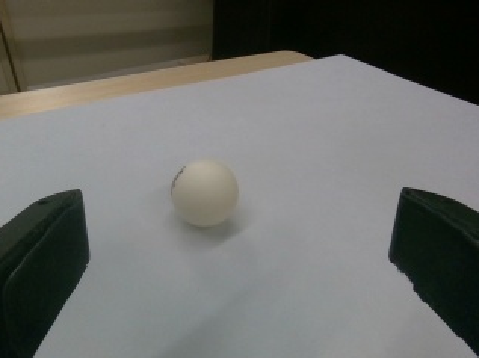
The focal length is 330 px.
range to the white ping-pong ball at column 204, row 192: 18.0 centimeters
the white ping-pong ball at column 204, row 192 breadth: 3.8 centimeters
